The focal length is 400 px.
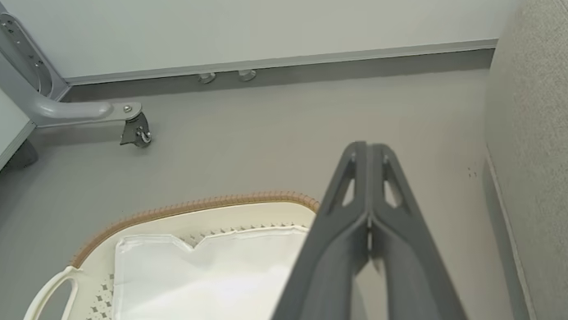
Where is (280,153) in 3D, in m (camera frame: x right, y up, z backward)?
(-0.004, 0.012, -0.720)

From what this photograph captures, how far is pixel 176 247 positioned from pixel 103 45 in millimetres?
505

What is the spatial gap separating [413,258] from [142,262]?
0.497 metres

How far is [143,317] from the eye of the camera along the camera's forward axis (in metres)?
0.517

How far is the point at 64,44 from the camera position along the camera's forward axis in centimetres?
85.0

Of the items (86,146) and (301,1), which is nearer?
(301,1)

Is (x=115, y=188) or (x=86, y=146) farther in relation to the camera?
(x=86, y=146)

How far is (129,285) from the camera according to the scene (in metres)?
0.521

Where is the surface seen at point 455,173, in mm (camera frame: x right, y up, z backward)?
(262, -23, -591)

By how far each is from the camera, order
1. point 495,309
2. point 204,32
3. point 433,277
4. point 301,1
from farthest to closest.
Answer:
point 204,32, point 301,1, point 495,309, point 433,277

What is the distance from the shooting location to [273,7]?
2.305 ft

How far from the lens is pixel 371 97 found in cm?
75.2

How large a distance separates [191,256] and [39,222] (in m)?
0.387

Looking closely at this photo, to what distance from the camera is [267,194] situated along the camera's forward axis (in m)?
0.473

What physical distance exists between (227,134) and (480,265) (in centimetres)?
49.9

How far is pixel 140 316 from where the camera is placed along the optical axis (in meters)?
0.518

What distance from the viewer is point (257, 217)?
49.6cm

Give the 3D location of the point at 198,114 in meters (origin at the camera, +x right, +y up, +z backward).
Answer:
(-0.170, 0.094, -0.854)

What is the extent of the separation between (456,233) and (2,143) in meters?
0.771

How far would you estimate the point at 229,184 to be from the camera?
705mm

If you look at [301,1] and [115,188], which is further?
[115,188]

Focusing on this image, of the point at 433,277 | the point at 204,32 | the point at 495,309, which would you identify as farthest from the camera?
the point at 204,32

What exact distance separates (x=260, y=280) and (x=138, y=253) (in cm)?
14.5
